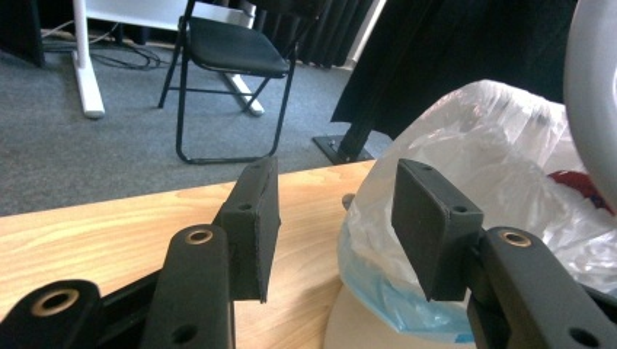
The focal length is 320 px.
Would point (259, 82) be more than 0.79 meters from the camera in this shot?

yes

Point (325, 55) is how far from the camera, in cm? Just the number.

254.8

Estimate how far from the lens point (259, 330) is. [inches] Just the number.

11.2

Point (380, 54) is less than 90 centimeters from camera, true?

no

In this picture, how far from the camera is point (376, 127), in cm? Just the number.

167.7

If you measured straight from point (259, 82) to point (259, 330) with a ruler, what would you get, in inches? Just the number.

69.3

